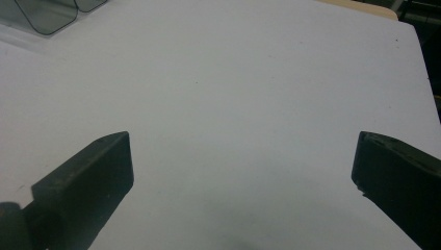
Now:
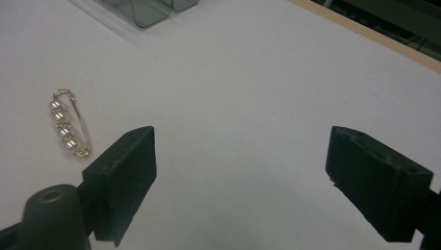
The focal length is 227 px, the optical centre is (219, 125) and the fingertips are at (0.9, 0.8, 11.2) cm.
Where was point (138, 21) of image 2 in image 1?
[41, 29]
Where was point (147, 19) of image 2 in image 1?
[50, 25]
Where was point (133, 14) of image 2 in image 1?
[29, 22]
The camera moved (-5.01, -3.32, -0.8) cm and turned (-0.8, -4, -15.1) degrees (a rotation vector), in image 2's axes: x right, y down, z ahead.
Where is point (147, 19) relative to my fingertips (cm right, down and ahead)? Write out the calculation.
In image 1: (50, 25)
Lens distortion: small
With the camera's turn undone = (50, 25) rotated by (0.8, 4, 15.1) degrees = (103, -12)
Shift in x = 103 − 147 = -44 px
Pixels from centre = 103 − 219 = -116 px
Depth = (focal length × move right − pixels from centre × move ahead) ÷ shift = (227 × (-5.01) − (-116) × (-0.8)) ÷ (-44) = (-1137.27 − 92.8) ÷ (-44) = -1230.07 ÷ (-44) = 28.0 cm
Right of the camera ≈ -9.0 cm
Down from the camera ≈ -13.2 cm
From the fingertips = (right, down, depth) − fingertips = (-9.0, -13.2, 28.0) − (0.9, 0.8, 11.2) = (-9.9, -14.0, 16.8) cm
Between the fingers? no
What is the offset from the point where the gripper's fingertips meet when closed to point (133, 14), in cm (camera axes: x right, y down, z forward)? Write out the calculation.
In image 1: (29, 22)
Lens distortion: small
With the camera's turn undone = (29, 22) rotated by (0.8, 4, 15.1) degrees = (85, -19)
Shift in x = 85 − 133 = -48 px
Pixels from centre = 85 − 219 = -134 px
Depth = (focal length × move right − pixels from centre × move ahead) ÷ shift = (227 × (-5.01) − (-134) × (-0.8)) ÷ (-48) = (-1137.27 − 107.2) ÷ (-48) = -1244.47 ÷ (-48) = 25.9 cm
Right of the camera ≈ -9.9 cm
Down from the camera ≈ -12.9 cm
From the fingertips = (right, down, depth) − fingertips = (-9.9, -12.9, 25.9) − (0.9, 0.8, 11.2) = (-10.8, -13.7, 14.7) cm
Between the fingers? no
